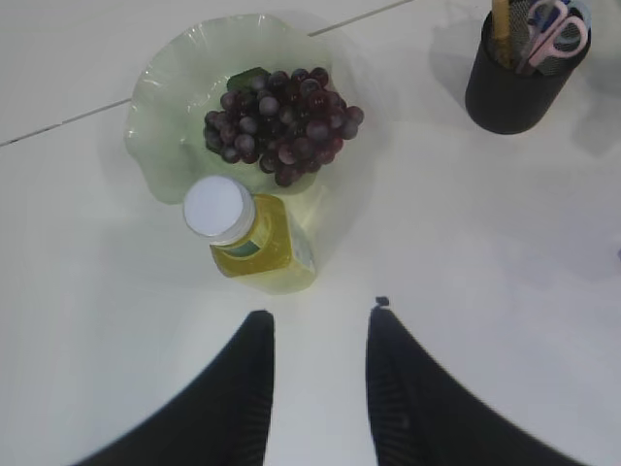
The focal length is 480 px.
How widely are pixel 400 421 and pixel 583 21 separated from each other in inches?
16.14

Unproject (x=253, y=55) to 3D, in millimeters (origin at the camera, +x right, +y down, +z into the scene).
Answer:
(-62, -175, 518)

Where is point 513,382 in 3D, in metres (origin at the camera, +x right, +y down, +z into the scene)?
(0.173, 0.141, 0.411)

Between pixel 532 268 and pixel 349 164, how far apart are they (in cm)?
19.8

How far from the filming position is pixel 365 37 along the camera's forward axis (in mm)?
534

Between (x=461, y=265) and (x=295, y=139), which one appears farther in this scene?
(x=461, y=265)

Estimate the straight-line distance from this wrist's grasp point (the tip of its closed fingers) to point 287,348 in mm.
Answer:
346

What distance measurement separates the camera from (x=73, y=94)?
582mm

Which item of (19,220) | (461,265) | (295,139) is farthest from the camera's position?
(19,220)

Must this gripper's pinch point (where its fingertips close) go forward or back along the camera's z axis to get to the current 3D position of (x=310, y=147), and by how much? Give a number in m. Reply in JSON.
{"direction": "forward", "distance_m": 0.284}

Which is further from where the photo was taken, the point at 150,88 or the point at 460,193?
the point at 150,88

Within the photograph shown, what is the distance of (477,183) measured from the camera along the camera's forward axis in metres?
0.465

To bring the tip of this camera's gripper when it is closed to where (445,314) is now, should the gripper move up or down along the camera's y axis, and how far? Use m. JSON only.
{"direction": "down", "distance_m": 0.052}

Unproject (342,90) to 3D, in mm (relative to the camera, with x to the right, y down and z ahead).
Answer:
(33, -139, 520)

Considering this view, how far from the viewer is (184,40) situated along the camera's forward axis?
50.6cm

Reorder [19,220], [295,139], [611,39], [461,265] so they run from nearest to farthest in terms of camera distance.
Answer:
[295,139], [461,265], [611,39], [19,220]

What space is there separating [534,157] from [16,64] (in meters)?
0.622

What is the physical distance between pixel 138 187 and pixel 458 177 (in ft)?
1.122

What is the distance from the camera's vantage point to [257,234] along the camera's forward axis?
0.316 metres

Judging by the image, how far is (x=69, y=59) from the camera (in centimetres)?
59.7

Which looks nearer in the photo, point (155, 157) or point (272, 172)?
point (272, 172)

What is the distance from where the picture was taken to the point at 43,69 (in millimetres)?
600

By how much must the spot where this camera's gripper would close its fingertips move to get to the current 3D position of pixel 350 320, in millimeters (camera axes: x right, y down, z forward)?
(34, 62, 330)

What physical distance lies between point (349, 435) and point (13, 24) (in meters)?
0.648

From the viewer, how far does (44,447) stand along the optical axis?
0.469 m

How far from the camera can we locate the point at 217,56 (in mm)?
521

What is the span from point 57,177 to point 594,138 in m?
0.569
